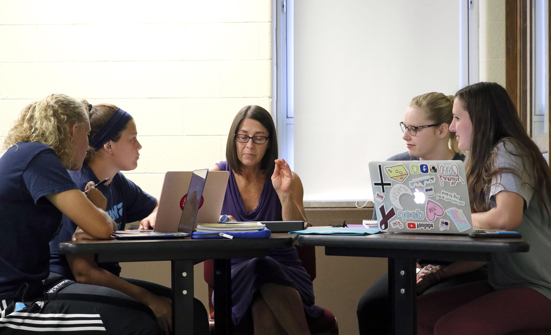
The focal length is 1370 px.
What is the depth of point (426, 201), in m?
4.384
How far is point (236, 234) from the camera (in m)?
4.446
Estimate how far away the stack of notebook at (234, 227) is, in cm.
456.3
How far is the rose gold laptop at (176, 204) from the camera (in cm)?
470.9
